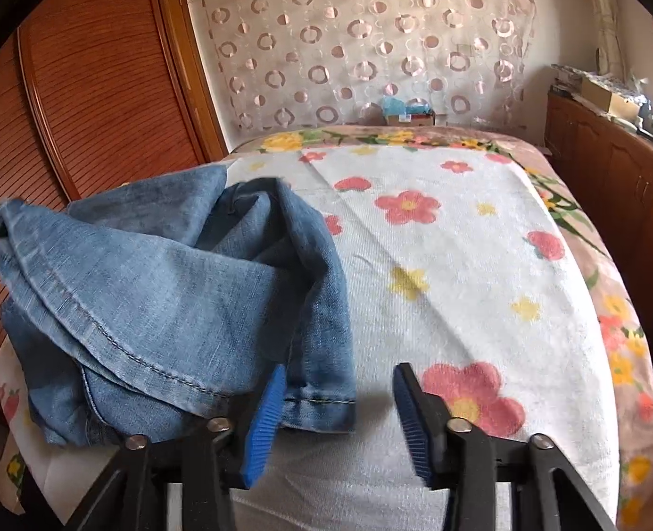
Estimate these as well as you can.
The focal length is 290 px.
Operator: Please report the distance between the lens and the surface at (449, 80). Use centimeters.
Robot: Approx. 153.0 centimetres.
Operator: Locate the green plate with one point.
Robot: Not visible.
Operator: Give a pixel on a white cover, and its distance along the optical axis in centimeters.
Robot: (459, 281), 19.2 centimetres
